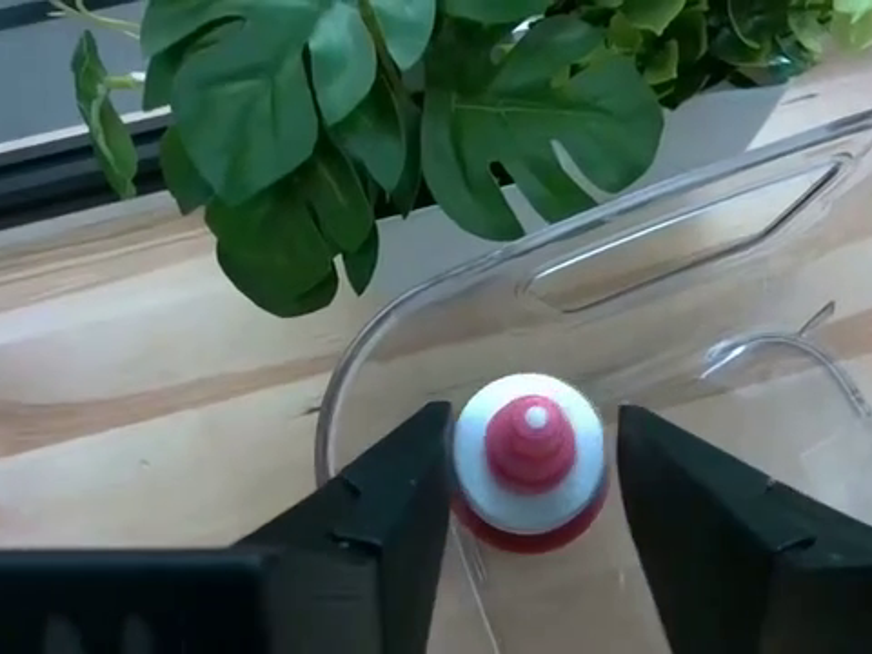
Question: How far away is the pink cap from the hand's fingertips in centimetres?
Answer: 1.5

